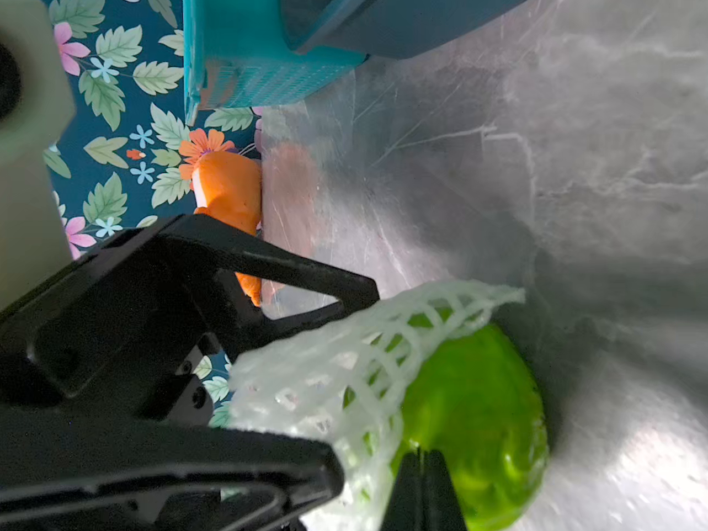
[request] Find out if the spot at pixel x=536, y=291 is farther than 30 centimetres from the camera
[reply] no
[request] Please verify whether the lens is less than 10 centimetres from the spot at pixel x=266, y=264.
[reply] no
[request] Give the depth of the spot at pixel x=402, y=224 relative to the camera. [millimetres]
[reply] 221 millimetres
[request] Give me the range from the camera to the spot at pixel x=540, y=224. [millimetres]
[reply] 128 millimetres
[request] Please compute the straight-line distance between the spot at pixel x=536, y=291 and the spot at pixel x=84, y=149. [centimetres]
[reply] 69.8 centimetres
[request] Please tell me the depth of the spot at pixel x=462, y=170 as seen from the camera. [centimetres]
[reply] 16.9 centimetres
